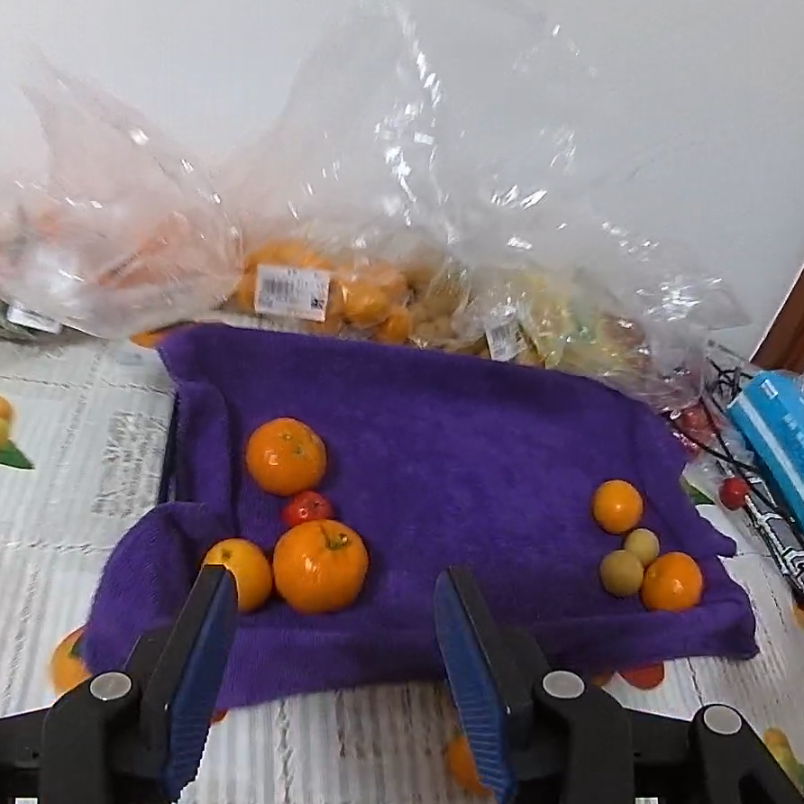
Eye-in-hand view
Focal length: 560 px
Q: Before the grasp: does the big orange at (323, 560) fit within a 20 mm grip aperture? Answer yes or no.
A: No.
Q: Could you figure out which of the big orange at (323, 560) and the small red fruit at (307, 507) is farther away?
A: The small red fruit.
